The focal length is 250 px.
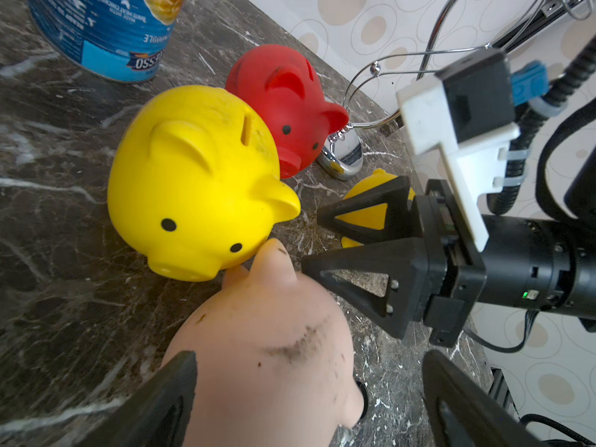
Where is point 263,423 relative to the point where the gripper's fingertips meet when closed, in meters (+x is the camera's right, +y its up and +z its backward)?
(-0.017, -0.024, -0.005)

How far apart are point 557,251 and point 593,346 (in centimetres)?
62.6

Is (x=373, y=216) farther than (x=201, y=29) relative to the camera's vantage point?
No

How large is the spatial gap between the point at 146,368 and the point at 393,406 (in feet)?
0.933

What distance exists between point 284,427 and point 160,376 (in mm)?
54

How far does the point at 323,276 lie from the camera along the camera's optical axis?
17.4 cm

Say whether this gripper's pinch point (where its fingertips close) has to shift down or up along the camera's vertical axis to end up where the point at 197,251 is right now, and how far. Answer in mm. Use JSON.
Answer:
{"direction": "up", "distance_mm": 36}

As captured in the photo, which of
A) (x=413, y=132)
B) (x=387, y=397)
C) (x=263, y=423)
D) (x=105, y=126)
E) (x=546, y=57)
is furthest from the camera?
(x=546, y=57)

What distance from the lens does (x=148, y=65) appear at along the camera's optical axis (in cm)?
21.6

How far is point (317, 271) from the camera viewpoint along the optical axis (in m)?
0.173

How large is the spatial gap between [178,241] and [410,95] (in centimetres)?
13.3

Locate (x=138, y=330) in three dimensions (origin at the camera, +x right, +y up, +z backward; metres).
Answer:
(-0.102, -0.064, -0.165)

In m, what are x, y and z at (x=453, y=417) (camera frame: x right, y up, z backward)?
(0.049, -0.057, -0.076)

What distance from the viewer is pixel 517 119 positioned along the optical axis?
0.396 feet

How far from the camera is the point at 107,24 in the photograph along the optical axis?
0.174 meters

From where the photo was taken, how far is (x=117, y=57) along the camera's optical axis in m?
0.195

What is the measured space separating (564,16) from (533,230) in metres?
0.780

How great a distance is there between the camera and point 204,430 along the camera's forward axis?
0.100m

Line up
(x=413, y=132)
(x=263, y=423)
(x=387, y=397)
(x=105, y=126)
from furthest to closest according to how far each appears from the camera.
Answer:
(x=387, y=397) → (x=105, y=126) → (x=413, y=132) → (x=263, y=423)

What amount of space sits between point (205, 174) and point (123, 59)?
15.3 cm

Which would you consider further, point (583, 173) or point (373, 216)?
point (373, 216)

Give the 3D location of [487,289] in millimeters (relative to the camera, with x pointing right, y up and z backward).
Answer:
(116, -38, -148)

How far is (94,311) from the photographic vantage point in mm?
154

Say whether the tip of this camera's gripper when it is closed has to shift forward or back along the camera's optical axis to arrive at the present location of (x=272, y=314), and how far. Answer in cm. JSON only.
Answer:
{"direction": "forward", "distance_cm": 3.1}

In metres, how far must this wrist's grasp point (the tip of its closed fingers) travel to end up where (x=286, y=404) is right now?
0.024

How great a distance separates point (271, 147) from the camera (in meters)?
0.161

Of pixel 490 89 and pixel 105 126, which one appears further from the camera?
pixel 105 126
